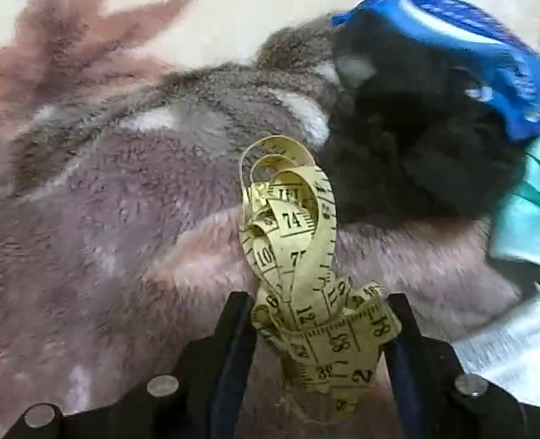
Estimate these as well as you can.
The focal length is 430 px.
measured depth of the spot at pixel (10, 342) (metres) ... 0.158
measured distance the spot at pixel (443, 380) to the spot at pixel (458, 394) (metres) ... 0.007
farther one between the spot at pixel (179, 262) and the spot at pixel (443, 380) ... spot at pixel (179, 262)
